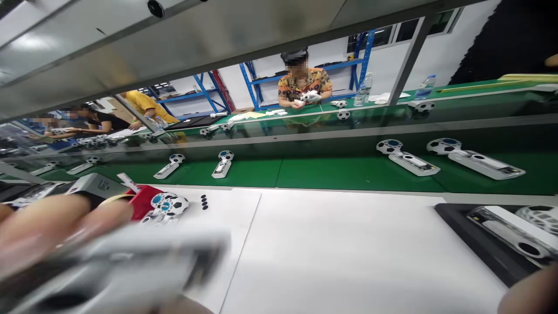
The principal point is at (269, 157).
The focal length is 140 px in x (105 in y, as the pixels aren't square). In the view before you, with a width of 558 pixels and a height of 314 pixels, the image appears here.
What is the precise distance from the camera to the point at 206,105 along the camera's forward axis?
3.728 meters

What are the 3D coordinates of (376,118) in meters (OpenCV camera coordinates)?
(0.778, -0.380, 0.999)

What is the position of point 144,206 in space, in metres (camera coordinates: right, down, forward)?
(-0.372, 0.191, 0.406)

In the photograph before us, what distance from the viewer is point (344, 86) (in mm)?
2917

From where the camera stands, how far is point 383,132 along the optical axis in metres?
0.921

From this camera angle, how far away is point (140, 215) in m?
0.391

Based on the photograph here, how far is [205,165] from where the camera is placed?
710 millimetres

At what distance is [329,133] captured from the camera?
116.2 centimetres

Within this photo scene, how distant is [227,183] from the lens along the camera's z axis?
54.0cm

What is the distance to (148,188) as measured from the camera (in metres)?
0.427

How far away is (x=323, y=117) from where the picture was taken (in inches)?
51.35
